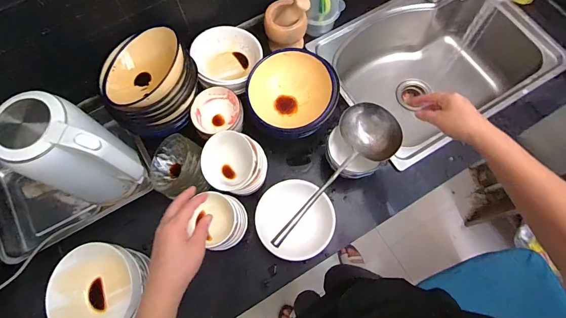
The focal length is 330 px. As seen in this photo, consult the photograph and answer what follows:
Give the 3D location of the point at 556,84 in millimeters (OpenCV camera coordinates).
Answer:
(702, -192, 855)

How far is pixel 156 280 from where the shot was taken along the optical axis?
39.9 cm

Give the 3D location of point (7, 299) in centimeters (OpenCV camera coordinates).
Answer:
(-53.2, 27.1, 64.4)

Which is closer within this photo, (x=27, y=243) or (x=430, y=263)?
(x=27, y=243)

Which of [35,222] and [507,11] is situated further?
[507,11]

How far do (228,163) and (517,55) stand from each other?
891 mm

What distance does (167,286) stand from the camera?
0.398 metres

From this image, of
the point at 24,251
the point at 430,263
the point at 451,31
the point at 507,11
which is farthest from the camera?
the point at 430,263

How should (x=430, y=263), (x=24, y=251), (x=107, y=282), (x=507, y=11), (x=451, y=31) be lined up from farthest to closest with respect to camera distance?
(x=430, y=263) → (x=451, y=31) → (x=507, y=11) → (x=24, y=251) → (x=107, y=282)

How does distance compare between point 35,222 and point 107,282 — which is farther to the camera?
point 35,222

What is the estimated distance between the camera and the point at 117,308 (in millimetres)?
601

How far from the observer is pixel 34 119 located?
0.552m

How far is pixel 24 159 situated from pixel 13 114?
81 millimetres

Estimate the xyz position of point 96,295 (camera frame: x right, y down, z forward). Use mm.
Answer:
(-330, 243, 591)

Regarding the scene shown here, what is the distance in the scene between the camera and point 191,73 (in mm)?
706

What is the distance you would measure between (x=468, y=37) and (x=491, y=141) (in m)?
0.435

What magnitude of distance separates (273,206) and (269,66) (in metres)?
0.319

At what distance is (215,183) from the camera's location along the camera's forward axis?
66.1 centimetres

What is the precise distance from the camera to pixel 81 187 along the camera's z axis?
0.696 meters

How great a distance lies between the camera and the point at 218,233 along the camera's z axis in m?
0.652

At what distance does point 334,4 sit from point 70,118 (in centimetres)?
64.1

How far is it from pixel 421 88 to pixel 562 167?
2.230ft

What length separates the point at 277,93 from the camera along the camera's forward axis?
0.779m
